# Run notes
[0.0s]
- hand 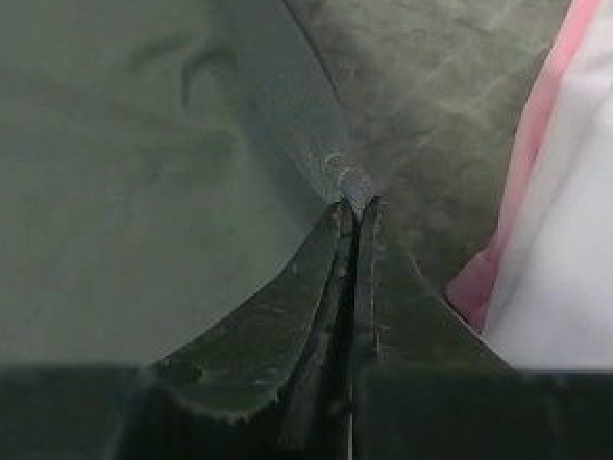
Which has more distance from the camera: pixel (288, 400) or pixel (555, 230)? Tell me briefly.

Pixel (555, 230), by depth.

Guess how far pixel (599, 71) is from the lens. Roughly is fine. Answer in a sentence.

Pixel (599, 71) sits about 0.24 m away.

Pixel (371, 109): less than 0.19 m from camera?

No.

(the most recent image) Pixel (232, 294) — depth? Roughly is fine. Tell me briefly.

Close to 0.29 m.

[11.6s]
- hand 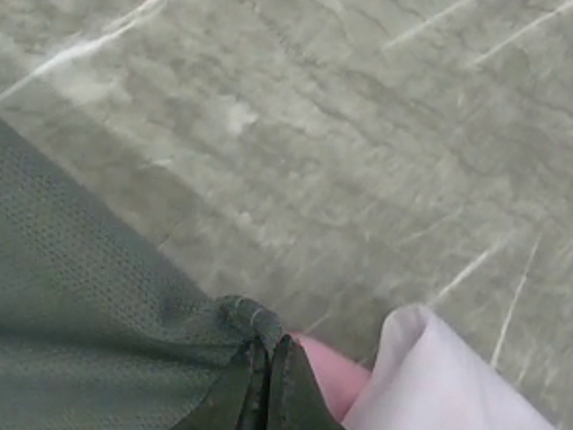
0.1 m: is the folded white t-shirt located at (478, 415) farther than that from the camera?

Yes.

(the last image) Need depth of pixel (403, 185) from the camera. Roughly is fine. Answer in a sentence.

That's 0.22 m.

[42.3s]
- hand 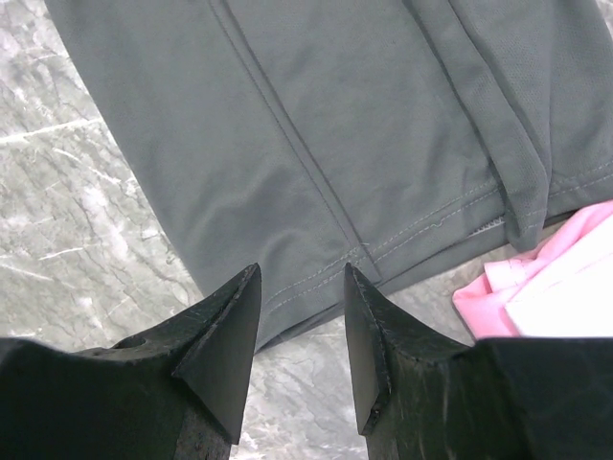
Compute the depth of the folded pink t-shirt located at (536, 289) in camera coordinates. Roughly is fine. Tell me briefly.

Roughly 0.18 m from the viewpoint.

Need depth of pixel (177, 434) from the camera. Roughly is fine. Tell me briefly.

Roughly 0.07 m.

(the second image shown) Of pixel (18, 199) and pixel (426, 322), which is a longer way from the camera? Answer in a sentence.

Pixel (426, 322) is deeper.

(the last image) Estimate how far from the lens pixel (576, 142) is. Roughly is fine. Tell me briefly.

Estimated at 0.21 m.

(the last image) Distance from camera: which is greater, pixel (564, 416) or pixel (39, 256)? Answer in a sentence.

Pixel (39, 256), it's more distant.

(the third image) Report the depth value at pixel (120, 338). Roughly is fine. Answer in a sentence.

The depth is 0.24 m.

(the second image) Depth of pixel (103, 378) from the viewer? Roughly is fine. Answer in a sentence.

It's roughly 0.19 m from the lens.

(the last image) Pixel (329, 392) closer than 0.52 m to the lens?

Yes.

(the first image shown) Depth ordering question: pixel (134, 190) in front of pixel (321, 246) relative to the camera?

No.

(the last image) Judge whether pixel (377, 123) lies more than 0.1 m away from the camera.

Yes.

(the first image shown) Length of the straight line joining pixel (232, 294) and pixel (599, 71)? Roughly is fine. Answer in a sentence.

The distance is about 0.14 m.

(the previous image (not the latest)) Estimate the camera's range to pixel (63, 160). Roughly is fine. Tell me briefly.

Estimated at 0.19 m.

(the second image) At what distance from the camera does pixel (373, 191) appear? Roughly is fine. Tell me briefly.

0.22 m from the camera.

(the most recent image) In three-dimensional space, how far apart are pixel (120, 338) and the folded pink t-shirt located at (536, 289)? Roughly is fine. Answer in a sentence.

The distance is about 0.25 m.

